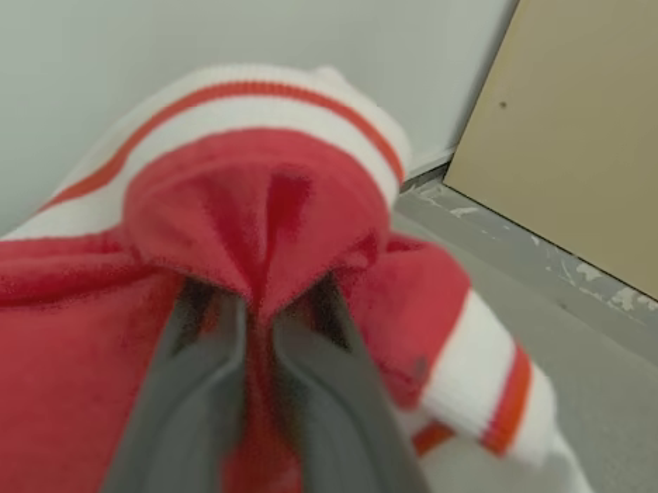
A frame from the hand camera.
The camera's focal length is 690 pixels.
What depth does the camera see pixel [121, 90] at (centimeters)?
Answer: 66.3 cm
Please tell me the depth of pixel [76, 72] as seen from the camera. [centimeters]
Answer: 60.3 cm
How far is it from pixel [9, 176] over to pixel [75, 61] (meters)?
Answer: 0.123 m
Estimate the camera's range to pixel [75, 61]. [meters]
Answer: 0.595 m
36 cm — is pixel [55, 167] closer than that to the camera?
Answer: No
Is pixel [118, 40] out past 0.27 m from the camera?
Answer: Yes
